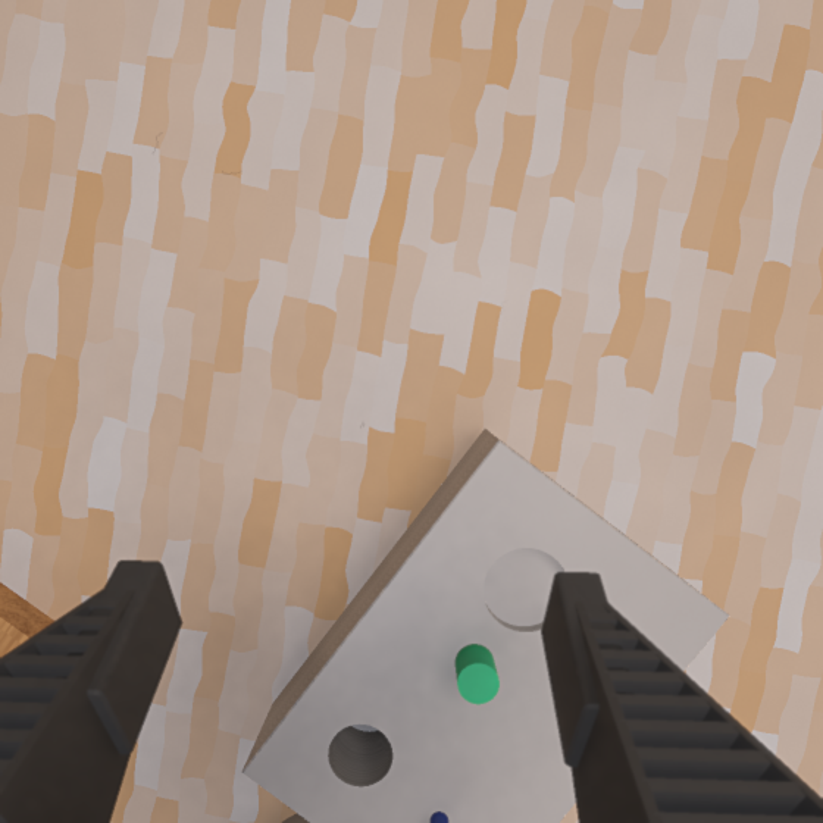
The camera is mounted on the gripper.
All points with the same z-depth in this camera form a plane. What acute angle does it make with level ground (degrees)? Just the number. 4
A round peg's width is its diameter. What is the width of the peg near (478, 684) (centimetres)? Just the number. 1
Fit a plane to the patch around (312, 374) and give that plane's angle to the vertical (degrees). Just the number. 90
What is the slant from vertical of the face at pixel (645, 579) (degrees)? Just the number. 90
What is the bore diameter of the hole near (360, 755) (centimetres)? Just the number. 2
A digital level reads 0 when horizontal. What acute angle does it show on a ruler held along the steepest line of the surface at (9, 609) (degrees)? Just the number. 90
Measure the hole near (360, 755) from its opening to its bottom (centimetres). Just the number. 3
